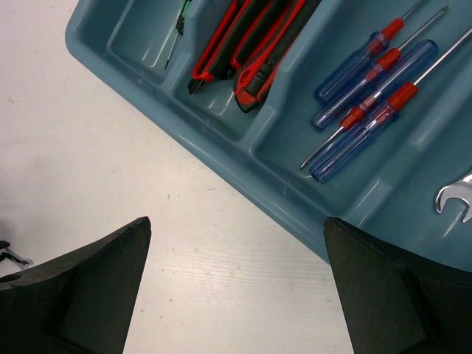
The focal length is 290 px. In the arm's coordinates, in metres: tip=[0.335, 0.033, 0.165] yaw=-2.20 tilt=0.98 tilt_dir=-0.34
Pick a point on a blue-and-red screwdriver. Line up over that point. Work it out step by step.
Blue-and-red screwdriver: pixel (356, 140)
Spot straight below the gripper: (279, 217)
Offset right in the picture ≈ 0.058 m
Offset up in the picture ≈ 0.068 m
Picture right, in the arm's axes = (cos(yaw), sin(yaw)) = (cos(-2.20), sin(-2.20)) = (-0.589, -0.808)
Picture up, in the arm's axes = (-sin(yaw), cos(yaw)) = (0.808, -0.589)
Move = offset right · picture right + offset up · picture up = 0.058 · (-0.589, -0.808) + 0.068 · (0.808, -0.589) = (0.021, -0.087) m
Target = tip + move = (0.335, 0.033) + (0.021, -0.087) = (0.356, -0.054) m
Distance to move = √(0.021² + (-0.087)²) = 0.089 m
Already lined up (within 0.02 m)? 0.089 ≥ 0.02, so no
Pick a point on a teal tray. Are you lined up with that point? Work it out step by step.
Teal tray: pixel (120, 38)
Spot straight below the gripper: (279, 217)
Offset right in the picture ≈ -0.212 m
Offset up in the picture ≈ 0.219 m
Picture right, in the arm's axes = (cos(yaw), sin(yaw)) = (cos(-2.20), sin(-2.20)) = (-0.589, -0.808)
Picture up, in the arm's axes = (-sin(yaw), cos(yaw)) = (0.808, -0.589)
Move = offset right · picture right + offset up · picture up = -0.212 · (-0.589, -0.808) + 0.219 · (0.808, -0.589) = (0.302, 0.042) m
Target = tip + move = (0.335, 0.033) + (0.302, 0.042) = (0.637, 0.075) m
Distance to move = √(0.302² + 0.042²) = 0.305 m
Lined up (within 0.02 m)? 0.305 ≥ 0.02, so no
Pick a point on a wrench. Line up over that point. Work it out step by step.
Wrench: pixel (459, 189)
Spot straight below the gripper: (279, 217)
Offset right in the picture ≈ 0.142 m
Offset up in the picture ≈ 0.021 m
Picture right, in the arm's axes = (cos(yaw), sin(yaw)) = (cos(-2.20), sin(-2.20)) = (-0.589, -0.808)
Picture up, in the arm's axes = (-sin(yaw), cos(yaw)) = (0.808, -0.589)
Move = offset right · picture right + offset up · picture up = 0.142 · (-0.589, -0.808) + 0.021 · (0.808, -0.589) = (-0.067, -0.127) m
Target = tip + move = (0.335, 0.033) + (-0.067, -0.127) = (0.268, -0.094) m
Distance to move = √((-0.067)² + (-0.127)²) = 0.144 m
Already lined up (within 0.02 m)? 0.144 ≥ 0.02, so no
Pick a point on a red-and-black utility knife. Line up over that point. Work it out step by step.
Red-and-black utility knife: pixel (254, 77)
Spot straight below the gripper: (279, 217)
Offset right in the picture ≈ -0.035 m
Offset up in the picture ≈ 0.137 m
Picture right, in the arm's axes = (cos(yaw), sin(yaw)) = (cos(-2.20), sin(-2.20)) = (-0.589, -0.808)
Picture up, in the arm's axes = (-sin(yaw), cos(yaw)) = (0.808, -0.589)
Move = offset right · picture right + offset up · picture up = -0.035 · (-0.589, -0.808) + 0.137 · (0.808, -0.589) = (0.131, -0.052) m
Target = tip + move = (0.335, 0.033) + (0.131, -0.052) = (0.466, -0.019) m
Distance to move = √(0.131² + (-0.052)²) = 0.141 m
Already lined up (within 0.02 m)? 0.141 ≥ 0.02, so no
